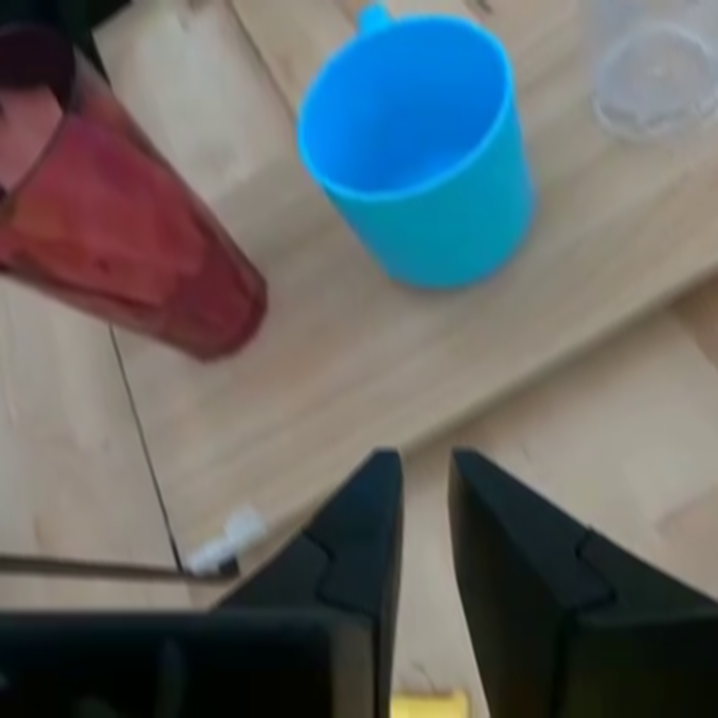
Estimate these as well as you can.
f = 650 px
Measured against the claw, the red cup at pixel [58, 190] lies left.
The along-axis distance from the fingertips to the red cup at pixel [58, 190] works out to 137 millimetres.
